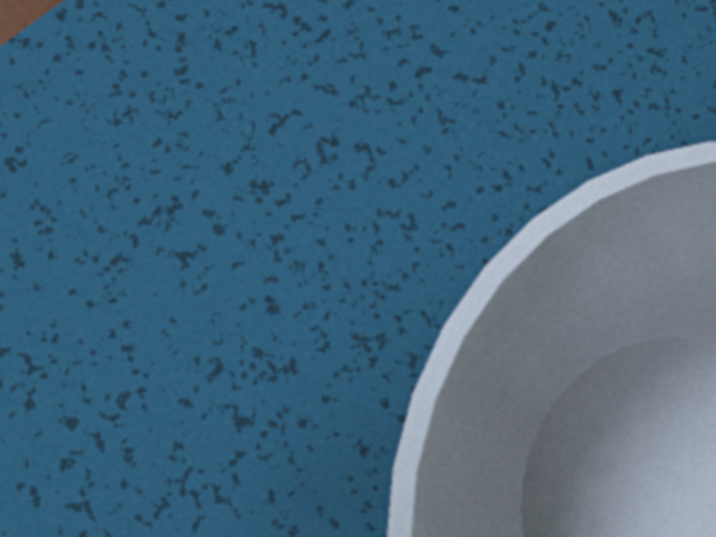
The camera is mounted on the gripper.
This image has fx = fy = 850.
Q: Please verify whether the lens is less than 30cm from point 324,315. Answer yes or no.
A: Yes.
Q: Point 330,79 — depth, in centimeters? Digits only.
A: 15.2
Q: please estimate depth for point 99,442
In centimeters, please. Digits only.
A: 13.9
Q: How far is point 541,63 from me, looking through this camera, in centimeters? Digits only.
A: 15.6
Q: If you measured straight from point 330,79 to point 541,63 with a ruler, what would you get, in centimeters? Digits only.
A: 3.9
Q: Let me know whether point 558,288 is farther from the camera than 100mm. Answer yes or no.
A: Yes.
